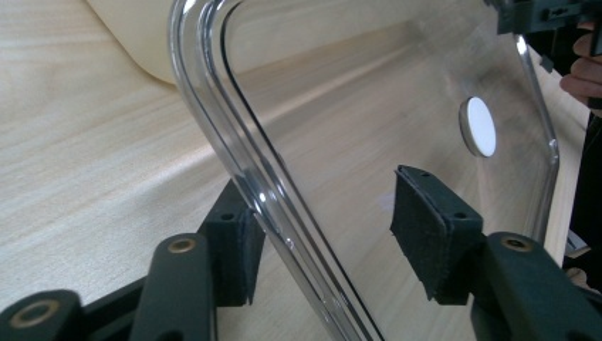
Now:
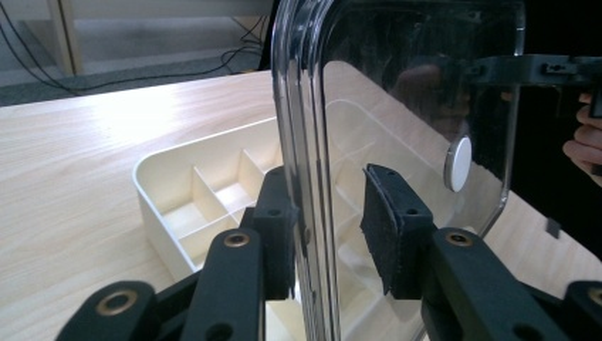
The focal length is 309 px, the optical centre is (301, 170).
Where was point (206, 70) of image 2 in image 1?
out of view
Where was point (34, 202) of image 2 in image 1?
out of view
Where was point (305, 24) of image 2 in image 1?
moved
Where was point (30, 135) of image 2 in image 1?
out of view
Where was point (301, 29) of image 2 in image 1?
moved
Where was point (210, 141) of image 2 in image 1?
out of view
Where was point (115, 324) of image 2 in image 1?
on the gripper
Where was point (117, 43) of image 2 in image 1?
out of view
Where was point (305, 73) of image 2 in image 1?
moved
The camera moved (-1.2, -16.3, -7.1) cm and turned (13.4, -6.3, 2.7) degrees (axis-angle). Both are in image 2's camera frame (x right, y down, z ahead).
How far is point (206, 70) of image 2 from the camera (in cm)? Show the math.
Match in image 1: out of view, so can't triangulate
Depth by eye ≈ 164.1 cm
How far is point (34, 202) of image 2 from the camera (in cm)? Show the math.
Match in image 1: out of view, so can't triangulate
Depth by eye ≈ 27.1 cm
